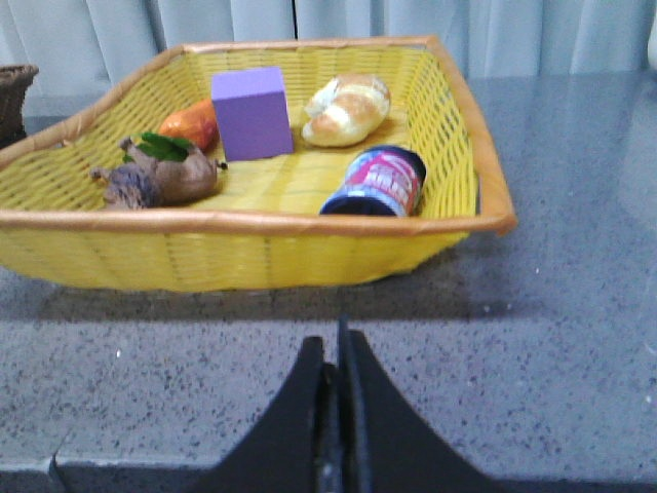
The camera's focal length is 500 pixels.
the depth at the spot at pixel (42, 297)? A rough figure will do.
29 centimeters
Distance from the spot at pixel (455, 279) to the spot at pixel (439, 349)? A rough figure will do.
6 centimeters
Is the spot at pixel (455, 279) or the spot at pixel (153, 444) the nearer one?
the spot at pixel (153, 444)
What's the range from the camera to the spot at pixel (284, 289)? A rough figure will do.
28 centimeters
